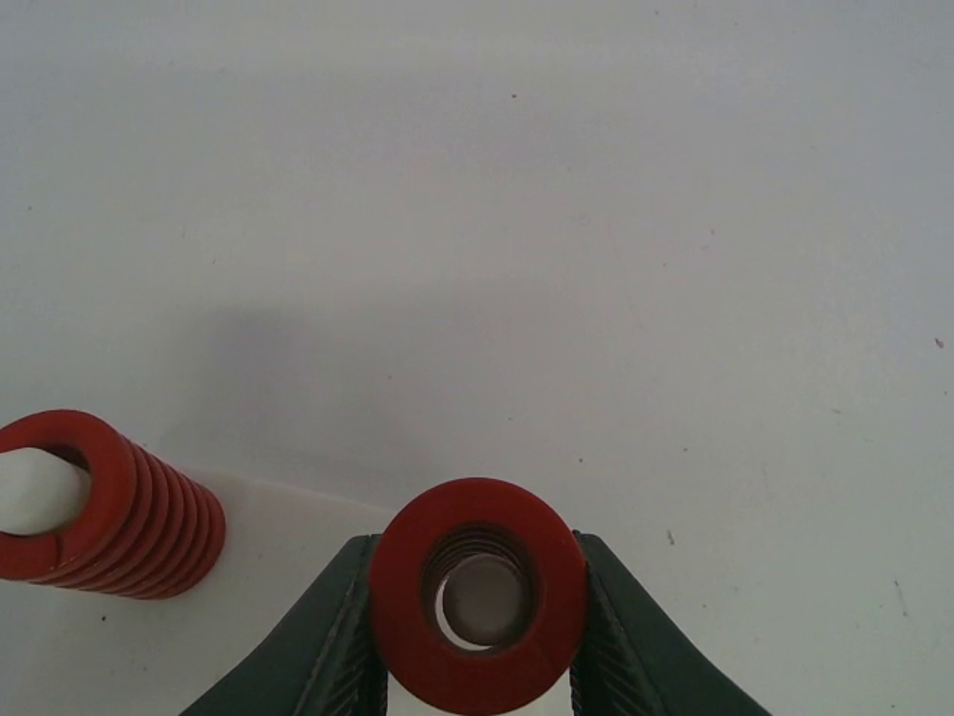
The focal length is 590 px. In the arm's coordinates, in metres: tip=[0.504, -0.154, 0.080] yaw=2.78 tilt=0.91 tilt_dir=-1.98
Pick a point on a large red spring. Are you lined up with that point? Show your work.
Large red spring: pixel (146, 536)
Spot straight below the gripper: (479, 574)
Error right in the image ≈ -0.064 m
Error up in the image ≈ 0.009 m
Image right, in the arm's axes = (cos(yaw), sin(yaw)) = (cos(2.78), sin(2.78)) = (-0.935, 0.354)
Image up, in the arm's axes = (-sin(yaw), cos(yaw)) = (-0.354, -0.935)
Move = error right × image right + error up × image up = -0.064 × (-0.935, 0.354) + 0.009 × (-0.354, -0.935) = (0.057, -0.031) m
Goal = tip + move = (0.504, -0.154) + (0.057, -0.031) = (0.561, -0.185) m
Length of the move = √(0.057² + (-0.031)²) = 0.065 m
Lined up (within 0.02 m)? 0.065 ≥ 0.02, so no
